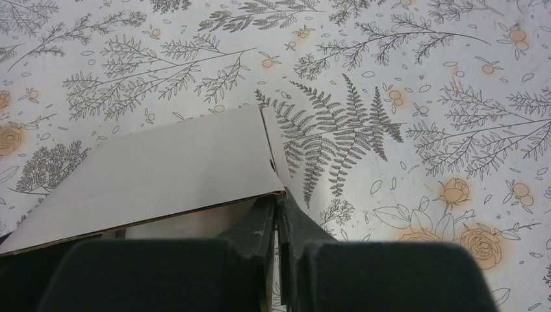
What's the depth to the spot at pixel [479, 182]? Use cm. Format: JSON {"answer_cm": 19.9}
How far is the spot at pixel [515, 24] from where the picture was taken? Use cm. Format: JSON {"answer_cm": 23.2}
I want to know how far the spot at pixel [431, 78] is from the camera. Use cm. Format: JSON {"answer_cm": 22.3}
